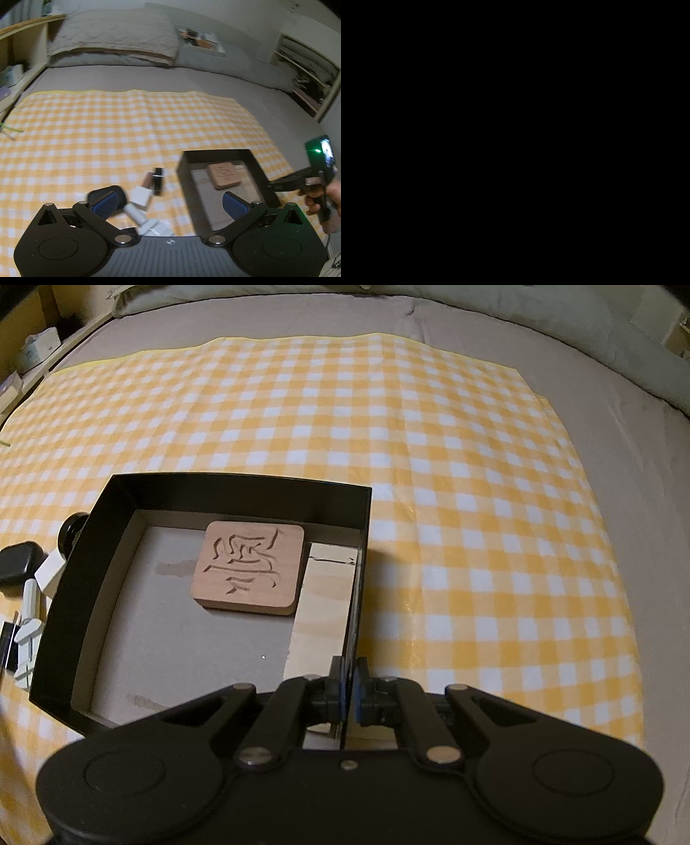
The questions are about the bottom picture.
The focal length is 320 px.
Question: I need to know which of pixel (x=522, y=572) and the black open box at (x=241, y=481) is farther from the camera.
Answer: The more distant is pixel (x=522, y=572).

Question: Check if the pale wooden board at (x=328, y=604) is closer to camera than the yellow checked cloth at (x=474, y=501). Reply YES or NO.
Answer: YES

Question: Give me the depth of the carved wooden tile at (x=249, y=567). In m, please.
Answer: The camera is 0.21 m from the carved wooden tile at (x=249, y=567).

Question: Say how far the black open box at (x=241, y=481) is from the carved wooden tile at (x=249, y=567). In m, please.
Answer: Close to 0.06 m.

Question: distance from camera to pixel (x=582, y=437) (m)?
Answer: It's about 0.36 m away.

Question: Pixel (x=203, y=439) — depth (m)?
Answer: Its depth is about 0.29 m.

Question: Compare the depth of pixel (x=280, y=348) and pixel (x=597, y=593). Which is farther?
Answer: Pixel (x=280, y=348) is more distant.

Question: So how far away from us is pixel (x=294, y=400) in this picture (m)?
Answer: Pixel (x=294, y=400) sits about 0.32 m away.

